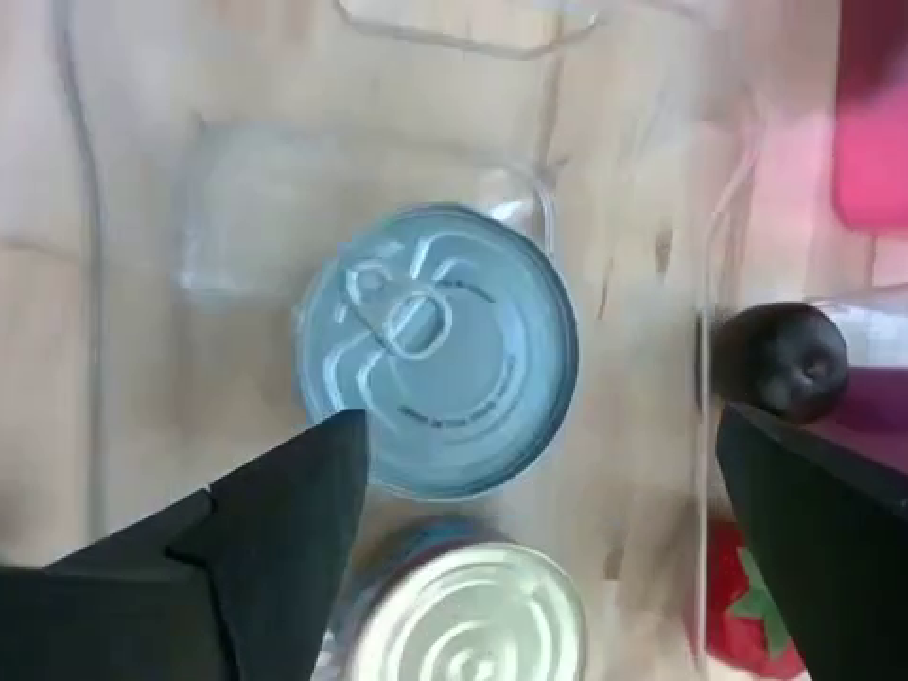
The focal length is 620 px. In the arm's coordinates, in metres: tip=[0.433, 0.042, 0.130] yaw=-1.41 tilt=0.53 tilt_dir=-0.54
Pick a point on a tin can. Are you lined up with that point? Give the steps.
Tin can: pixel (437, 333)
Going straight down, the gripper lands at: (449, 410)
Gap right in the picture ~ -0.003 m
Gap up in the picture ~ 0.022 m
Picture right, in the arm's axes = (cos(yaw), sin(yaw)) = (cos(-1.41), sin(-1.41)) = (0.160, -0.987)
Picture up, in the arm's axes = (-sin(yaw), cos(yaw)) = (0.987, 0.160)
Move = gap right * picture right + gap up * picture up = -0.003 * (0.160, -0.987) + 0.022 * (0.987, 0.160) = (0.021, 0.006) m
Target = tip + move = (0.433, 0.042) + (0.021, 0.006) = (0.454, 0.048) m
Length of the move = sqrt(0.021**2 + 0.006**2) = 0.022 m
Lined up (within 0.02 m)? 0.022 >= 0.02, so no
